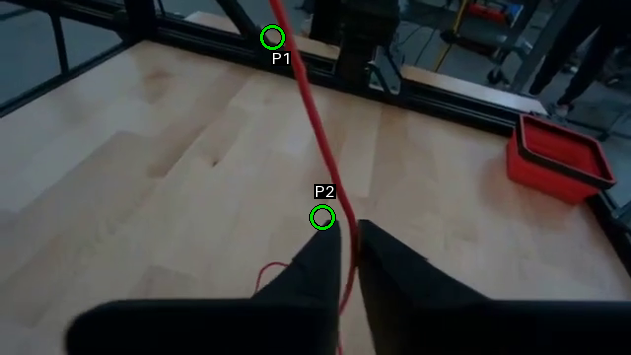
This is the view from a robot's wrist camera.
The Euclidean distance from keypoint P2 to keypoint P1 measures 42.0 cm.
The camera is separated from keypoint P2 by 32.8 cm.
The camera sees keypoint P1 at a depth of 60.1 cm.
